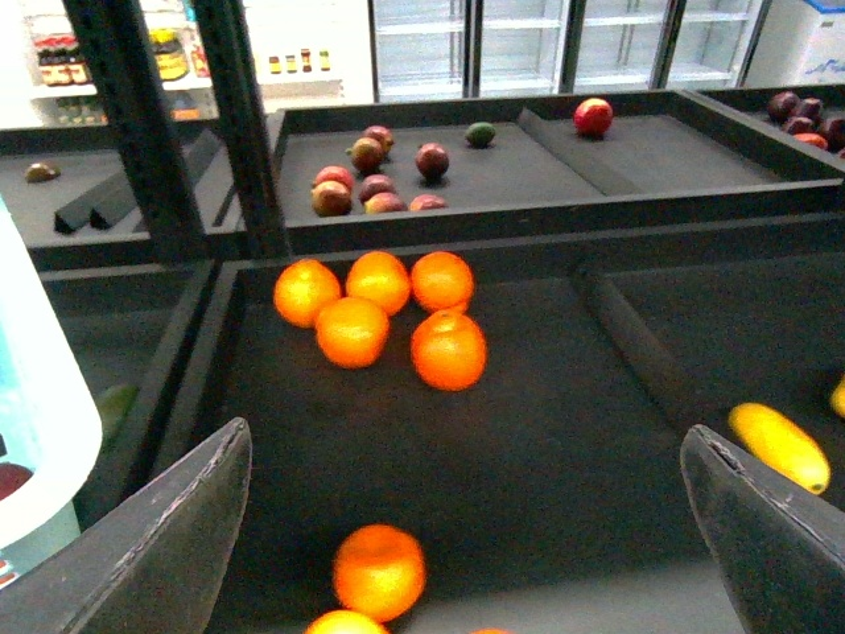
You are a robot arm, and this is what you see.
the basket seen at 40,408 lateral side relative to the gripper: left
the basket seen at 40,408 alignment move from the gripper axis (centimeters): 18 to the left and 8 down
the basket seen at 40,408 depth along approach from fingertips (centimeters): 10
